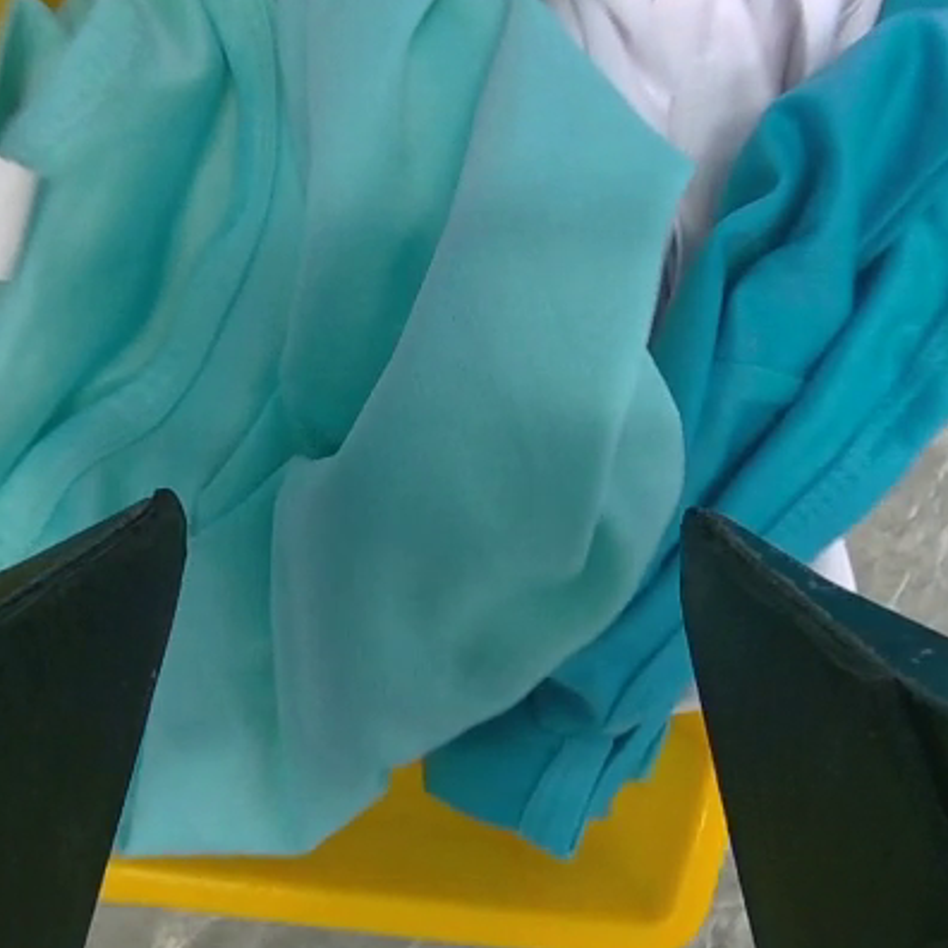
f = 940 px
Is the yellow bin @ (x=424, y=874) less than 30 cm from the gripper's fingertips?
yep
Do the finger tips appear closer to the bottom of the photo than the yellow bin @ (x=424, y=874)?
nope
